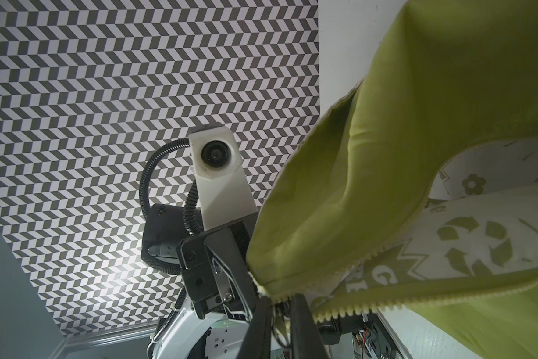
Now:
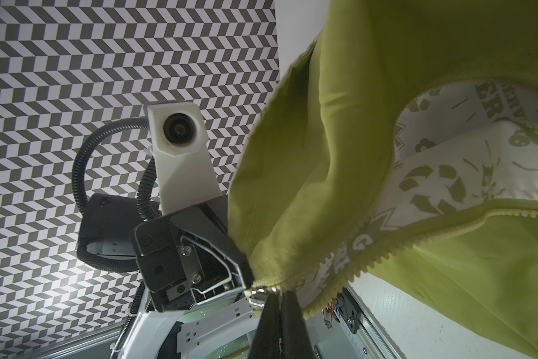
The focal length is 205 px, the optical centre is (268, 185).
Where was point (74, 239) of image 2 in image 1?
[130, 239]
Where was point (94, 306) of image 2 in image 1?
[138, 302]
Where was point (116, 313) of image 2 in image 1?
[155, 311]
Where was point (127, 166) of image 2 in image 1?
[178, 178]
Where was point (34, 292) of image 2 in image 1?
[94, 282]
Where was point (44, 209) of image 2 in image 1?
[111, 211]
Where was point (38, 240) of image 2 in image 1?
[103, 236]
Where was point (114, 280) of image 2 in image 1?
[156, 279]
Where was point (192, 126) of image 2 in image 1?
moved
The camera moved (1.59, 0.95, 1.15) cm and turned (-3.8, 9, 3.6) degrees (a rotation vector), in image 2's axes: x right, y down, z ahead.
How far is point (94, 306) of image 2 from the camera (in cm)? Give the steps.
Match in image 1: (138, 302)
Lens distortion: small, but non-square pixels can throw off triangulation
Depth by eye ≈ 71.1 cm
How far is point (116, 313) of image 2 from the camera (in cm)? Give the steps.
Match in image 1: (155, 311)
Lens distortion: small, but non-square pixels can throw off triangulation
Depth by eye ≈ 75.4 cm
